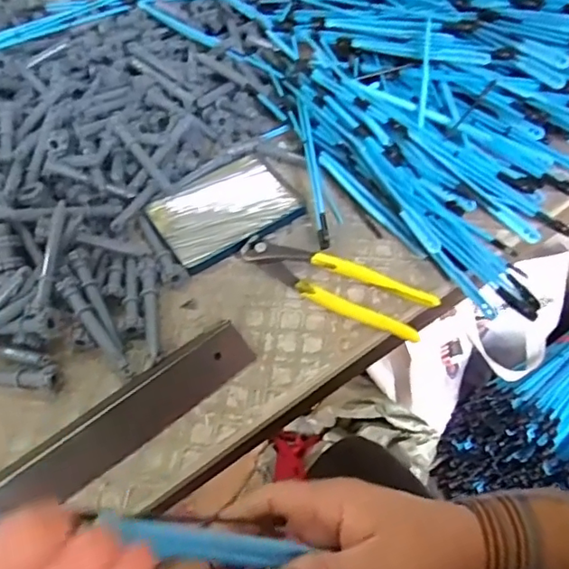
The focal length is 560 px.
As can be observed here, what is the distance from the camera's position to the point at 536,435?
2.439 feet

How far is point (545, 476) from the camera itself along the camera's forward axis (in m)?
0.76

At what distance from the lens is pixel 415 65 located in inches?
21.67

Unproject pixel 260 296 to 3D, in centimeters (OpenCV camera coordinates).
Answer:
(-2.0, 1.0, 47.2)

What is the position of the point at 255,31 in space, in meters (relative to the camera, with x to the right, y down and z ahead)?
(-0.033, -0.283, 0.624)

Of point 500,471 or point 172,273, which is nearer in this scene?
point 172,273

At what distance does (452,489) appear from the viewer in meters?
1.01

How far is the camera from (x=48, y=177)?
507 mm

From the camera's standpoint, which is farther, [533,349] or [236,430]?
[533,349]

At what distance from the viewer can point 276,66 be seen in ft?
1.86

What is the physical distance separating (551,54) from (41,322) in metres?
0.48

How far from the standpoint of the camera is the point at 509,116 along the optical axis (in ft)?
1.72

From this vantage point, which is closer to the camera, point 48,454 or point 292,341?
point 48,454

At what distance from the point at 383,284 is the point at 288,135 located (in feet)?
0.67

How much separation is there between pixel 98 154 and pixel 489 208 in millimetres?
368

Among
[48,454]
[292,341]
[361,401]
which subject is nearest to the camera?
[48,454]

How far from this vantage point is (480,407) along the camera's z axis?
2.699ft

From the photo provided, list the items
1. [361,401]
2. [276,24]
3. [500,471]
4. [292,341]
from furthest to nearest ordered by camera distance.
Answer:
[361,401] > [500,471] > [276,24] > [292,341]

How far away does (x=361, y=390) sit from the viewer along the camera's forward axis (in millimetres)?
984

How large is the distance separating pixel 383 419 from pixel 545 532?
2.350 feet

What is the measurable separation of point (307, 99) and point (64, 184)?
0.796ft

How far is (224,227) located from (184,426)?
0.648 feet

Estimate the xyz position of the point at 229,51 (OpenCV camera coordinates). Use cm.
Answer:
(-6.0, -25.6, 61.1)
